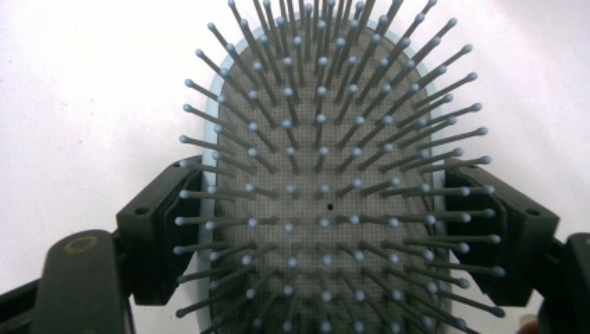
<question>Could you figure out which of the spot at (24, 245) and the spot at (505, 220) is farther away?</question>
<answer>spot at (24, 245)</answer>
<question>What is the true 3D distance from the spot at (305, 294) to the spot at (100, 198) in inches?</question>
<answer>3.1</answer>
<question>Quick one: depth of the spot at (331, 99) in inches?</question>
<answer>3.0</answer>
